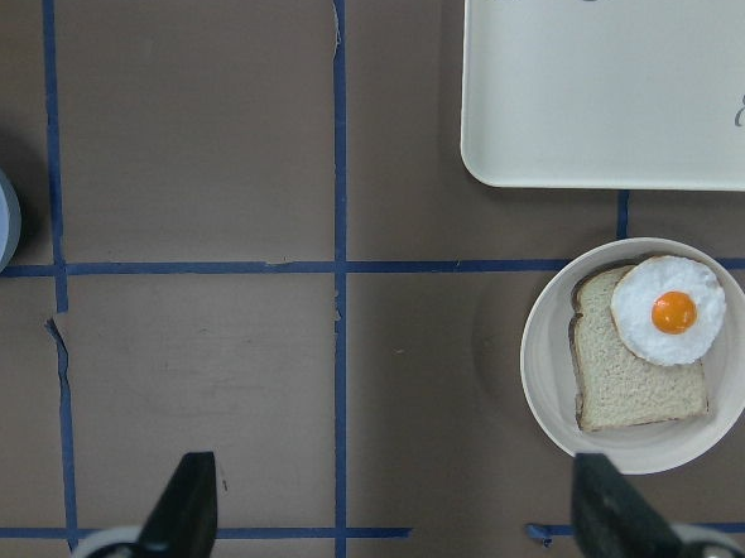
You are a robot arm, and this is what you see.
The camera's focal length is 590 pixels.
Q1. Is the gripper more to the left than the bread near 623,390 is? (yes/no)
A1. yes

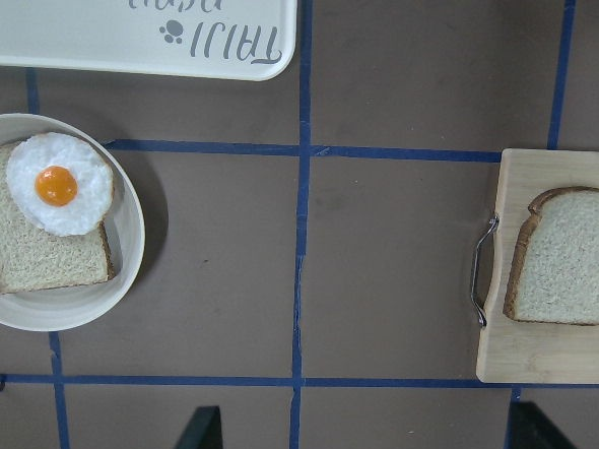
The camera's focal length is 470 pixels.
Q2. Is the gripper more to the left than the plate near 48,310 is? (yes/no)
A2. no

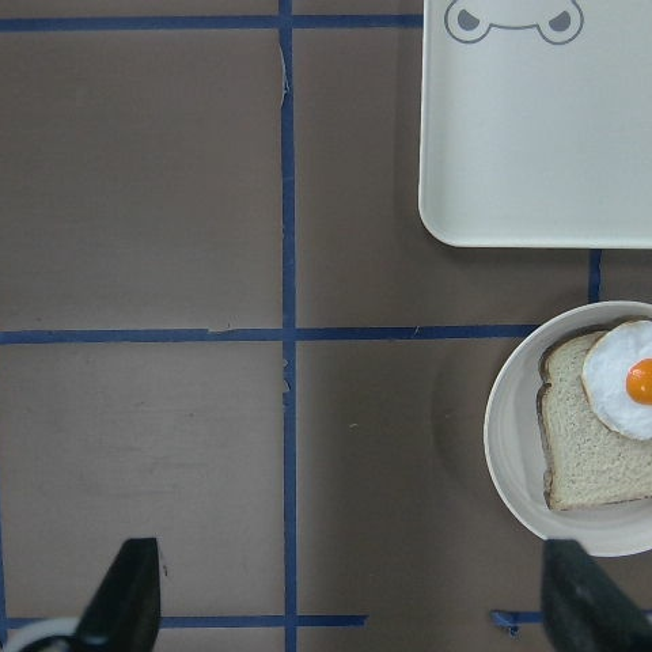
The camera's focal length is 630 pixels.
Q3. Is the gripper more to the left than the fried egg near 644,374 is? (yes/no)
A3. yes

